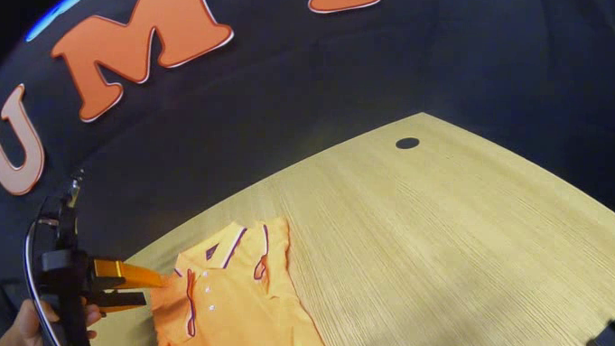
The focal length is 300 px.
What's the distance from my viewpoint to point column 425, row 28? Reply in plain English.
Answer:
The distance between the lens and point column 425, row 28 is 56.2 centimeters.
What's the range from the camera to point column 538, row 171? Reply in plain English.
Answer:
The camera sees point column 538, row 171 at a depth of 38.0 centimeters.
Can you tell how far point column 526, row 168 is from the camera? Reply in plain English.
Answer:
The z-distance from the camera to point column 526, row 168 is 39.9 centimeters.
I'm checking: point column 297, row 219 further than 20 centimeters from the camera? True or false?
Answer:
true
